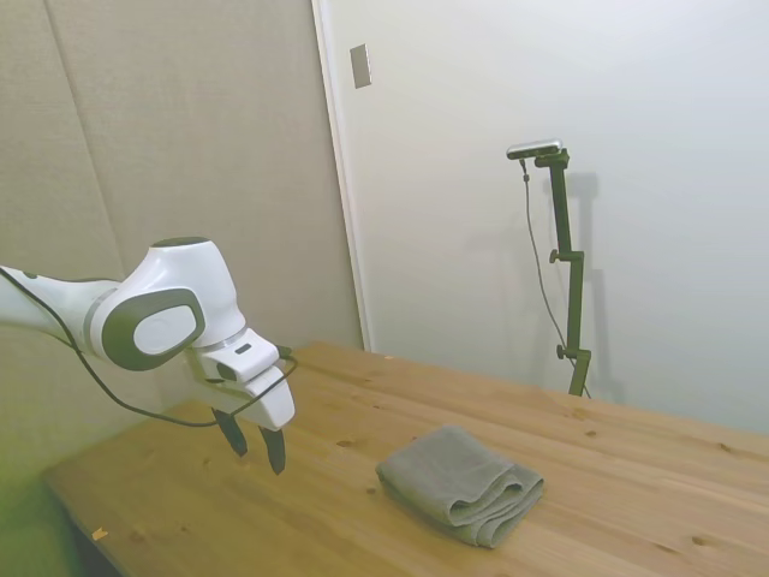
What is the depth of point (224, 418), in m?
0.701
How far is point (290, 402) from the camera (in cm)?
61.7
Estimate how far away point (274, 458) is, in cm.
66.5
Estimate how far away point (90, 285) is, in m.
0.576
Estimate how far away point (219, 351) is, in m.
0.598
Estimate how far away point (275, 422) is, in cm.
60.1
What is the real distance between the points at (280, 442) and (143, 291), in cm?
28.6
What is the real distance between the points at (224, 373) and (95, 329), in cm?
15.1
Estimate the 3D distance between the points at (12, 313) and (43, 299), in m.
0.033
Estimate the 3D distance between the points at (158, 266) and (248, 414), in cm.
22.7
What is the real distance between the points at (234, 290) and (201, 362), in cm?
10.0
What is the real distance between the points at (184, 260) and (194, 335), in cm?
9.0
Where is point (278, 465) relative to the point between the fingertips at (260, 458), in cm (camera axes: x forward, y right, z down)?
-3.4, 3.5, -0.2
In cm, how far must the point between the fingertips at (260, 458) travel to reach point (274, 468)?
5.0
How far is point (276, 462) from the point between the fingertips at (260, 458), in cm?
5.2
